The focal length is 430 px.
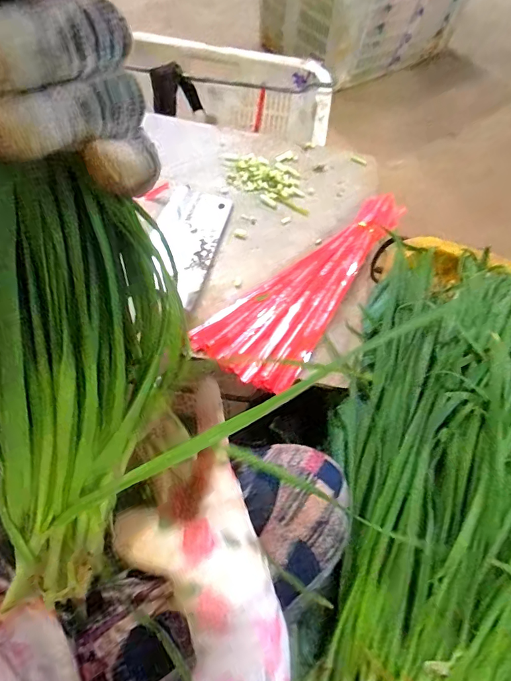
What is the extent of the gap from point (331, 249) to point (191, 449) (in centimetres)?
40.5

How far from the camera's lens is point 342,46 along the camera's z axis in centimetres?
130.9

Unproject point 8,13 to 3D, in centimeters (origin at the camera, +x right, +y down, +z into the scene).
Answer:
(-6.6, -8.8, 11.6)

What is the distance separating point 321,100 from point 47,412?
79.0 centimetres

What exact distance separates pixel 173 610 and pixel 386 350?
32.9 cm

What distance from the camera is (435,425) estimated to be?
1.380 ft

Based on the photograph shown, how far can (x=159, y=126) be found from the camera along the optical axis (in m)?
0.690

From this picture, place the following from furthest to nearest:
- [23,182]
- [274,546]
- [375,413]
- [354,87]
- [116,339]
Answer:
[354,87], [375,413], [274,546], [116,339], [23,182]

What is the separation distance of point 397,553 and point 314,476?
0.110 m

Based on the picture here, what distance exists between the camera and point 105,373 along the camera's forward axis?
21.1cm

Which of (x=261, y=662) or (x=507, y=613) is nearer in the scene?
(x=261, y=662)

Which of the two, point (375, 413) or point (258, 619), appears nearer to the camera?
point (258, 619)

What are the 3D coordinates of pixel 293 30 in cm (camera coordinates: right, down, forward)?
(12.1, -98.9, 138.0)

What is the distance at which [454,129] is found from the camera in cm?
143.1

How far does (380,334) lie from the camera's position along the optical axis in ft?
1.672

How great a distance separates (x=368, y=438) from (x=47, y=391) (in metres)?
0.328

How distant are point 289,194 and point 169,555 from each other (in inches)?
21.36

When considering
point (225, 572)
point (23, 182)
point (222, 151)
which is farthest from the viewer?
point (222, 151)

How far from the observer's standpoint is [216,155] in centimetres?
67.7

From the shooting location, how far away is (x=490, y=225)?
48.44 inches

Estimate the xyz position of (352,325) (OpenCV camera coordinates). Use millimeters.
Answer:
(120, -18, 536)

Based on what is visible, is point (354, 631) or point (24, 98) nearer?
point (24, 98)

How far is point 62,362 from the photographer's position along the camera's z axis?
195mm
